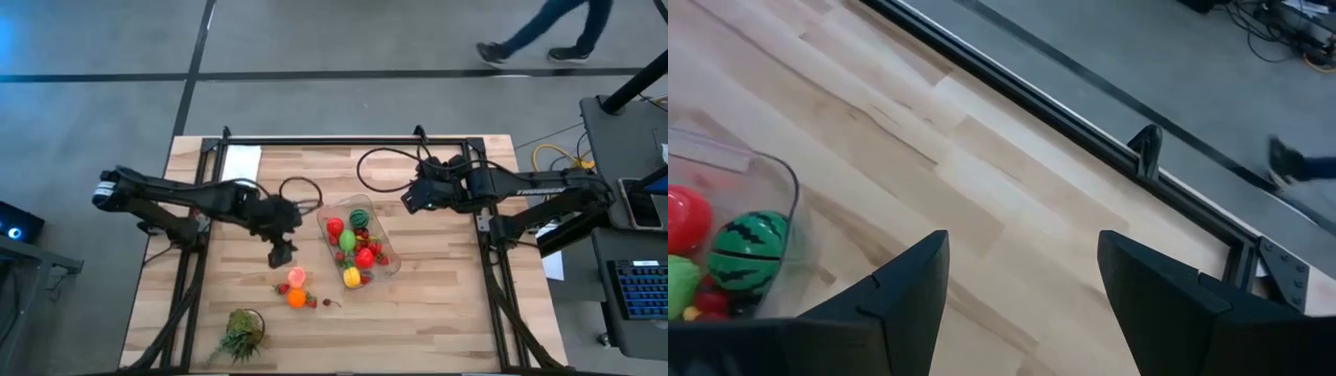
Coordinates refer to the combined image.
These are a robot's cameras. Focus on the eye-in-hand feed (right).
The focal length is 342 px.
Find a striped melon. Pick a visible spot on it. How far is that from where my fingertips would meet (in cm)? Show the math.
Where the fingertips would meet: at (1033, 243), depth ≈ 10.9 cm
Striped melon: at (748, 246), depth ≈ 23.5 cm
Ahead = object depth - fingertip depth = 23.5 - 10.9 = 12.6 cm
Right of the fingertips ≈ -18.6 cm
Down from the fingertips ≈ 2.4 cm
Total distance = √(ahead² + right² + down²) = √(12.6² + (-18.6)² + 2.4²) = 22.6 cm
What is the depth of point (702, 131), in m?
0.32
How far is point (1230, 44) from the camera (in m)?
2.14
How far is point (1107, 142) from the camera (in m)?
0.40
